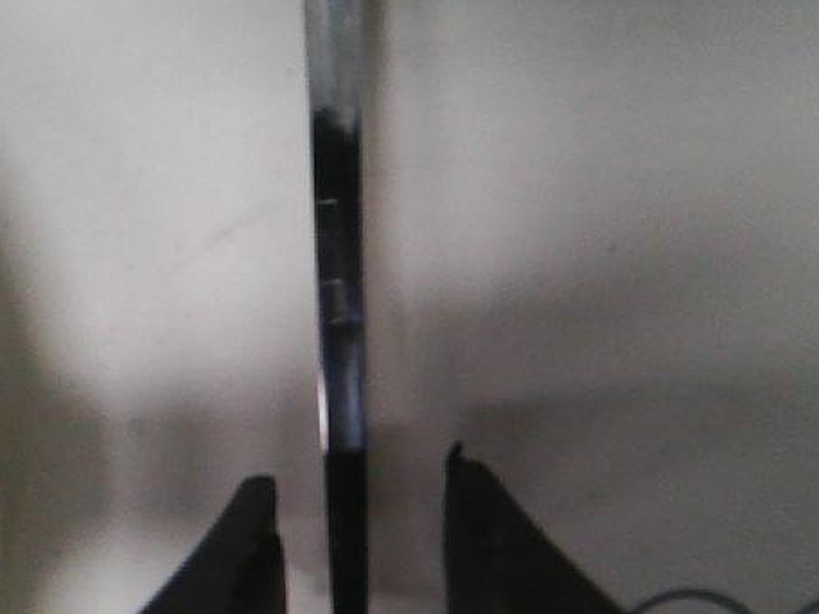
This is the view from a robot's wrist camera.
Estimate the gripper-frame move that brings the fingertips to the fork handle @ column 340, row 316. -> 0.4 cm to the left, 2.3 cm up, 2.1 cm forward.
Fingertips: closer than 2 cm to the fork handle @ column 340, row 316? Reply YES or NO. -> NO.
